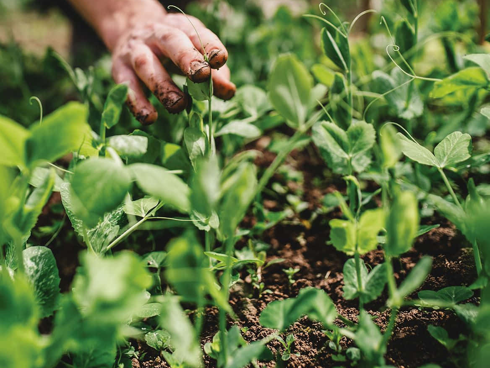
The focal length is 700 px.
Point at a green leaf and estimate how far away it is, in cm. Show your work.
Location: (235, 198)
Opposite edges: (222, 239), (248, 162)
Span in the image = √((248 - 222)² + (239 - 162)²) = 81 px
Real span ≈ 5.9 cm
Depth = focal length × real span / span in the image = 700 × 5.9 / 81 = 51.0 cm
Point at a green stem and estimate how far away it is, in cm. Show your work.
Location: (226, 296)
Opposite edges: (223, 361), (230, 237)
Span in the image = √((230 - 223)² + (361 - 237)²) = 124 px
Real span ≈ 9.4 cm
Depth = focal length × real span / span in the image = 700 × 9.4 / 124 = 53.1 cm
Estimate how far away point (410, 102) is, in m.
0.735
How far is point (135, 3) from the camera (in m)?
0.896
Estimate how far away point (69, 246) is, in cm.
78.5
